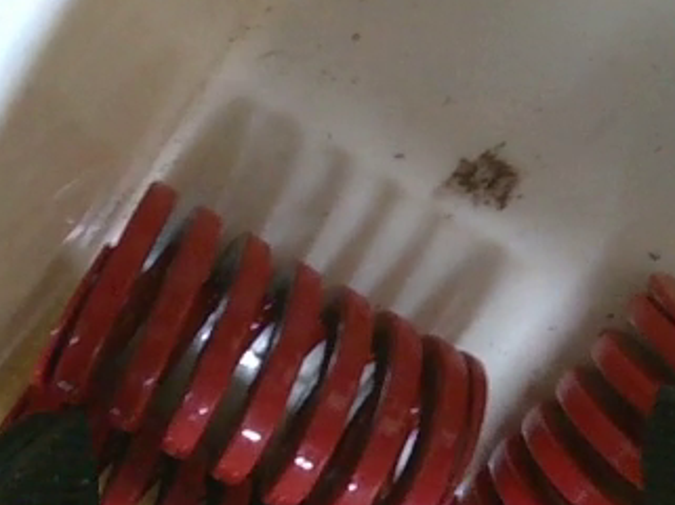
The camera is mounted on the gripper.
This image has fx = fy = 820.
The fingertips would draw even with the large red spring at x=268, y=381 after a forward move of 0.3 inches.
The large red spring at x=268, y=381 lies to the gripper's left.
